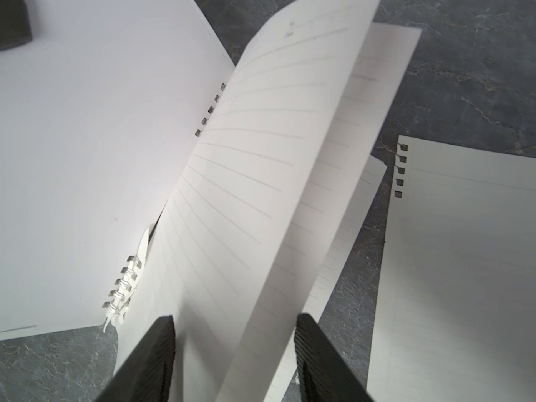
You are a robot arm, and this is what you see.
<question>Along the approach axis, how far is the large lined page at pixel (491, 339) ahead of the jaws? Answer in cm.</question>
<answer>6.6 cm.</answer>
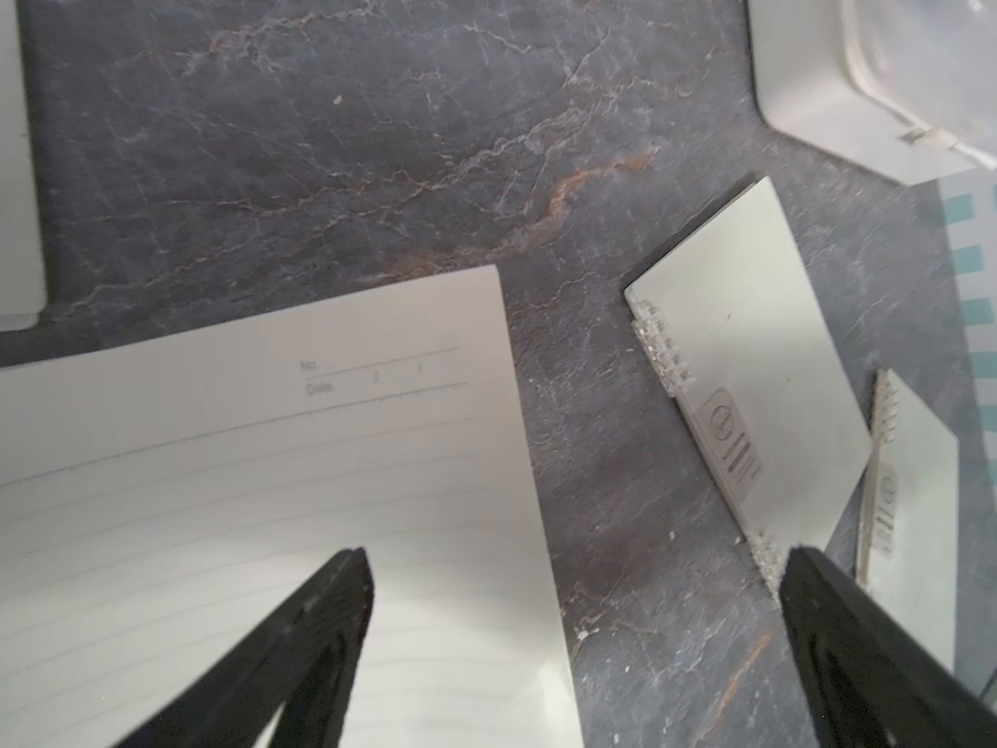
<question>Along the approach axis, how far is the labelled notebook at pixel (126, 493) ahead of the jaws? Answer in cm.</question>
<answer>3.6 cm.</answer>
